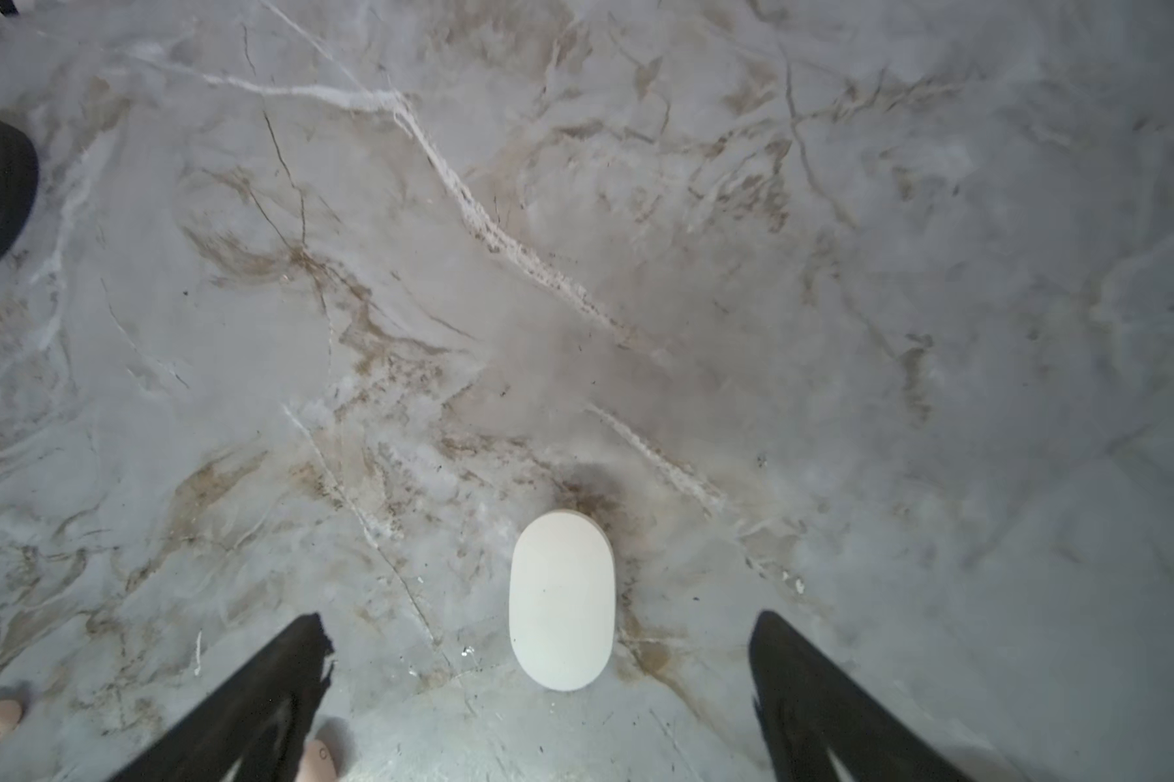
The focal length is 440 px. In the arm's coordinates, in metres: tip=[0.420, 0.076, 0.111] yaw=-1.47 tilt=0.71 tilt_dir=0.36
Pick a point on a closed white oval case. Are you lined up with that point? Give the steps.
Closed white oval case: at (563, 603)
Spot straight below the gripper: (577, 571)
Gap right in the picture ≈ -0.005 m
Gap up in the picture ≈ -0.012 m
Picture right, in the arm's axes = (cos(yaw), sin(yaw)) = (cos(-1.47), sin(-1.47)) = (0.101, -0.995)
Picture up, in the arm's axes = (-sin(yaw), cos(yaw)) = (0.995, 0.101)
Move = gap right × picture right + gap up × picture up = -0.005 × (0.101, -0.995) + (-0.012) × (0.995, 0.101) = (-0.012, 0.004) m
New position = tip + move = (0.420, 0.076) + (-0.012, 0.004) = (0.408, 0.080) m
Distance to move = √((-0.012)² + 0.004²) = 0.013 m
Lined up (within 0.02 m)? 0.013 < 0.02, so yes
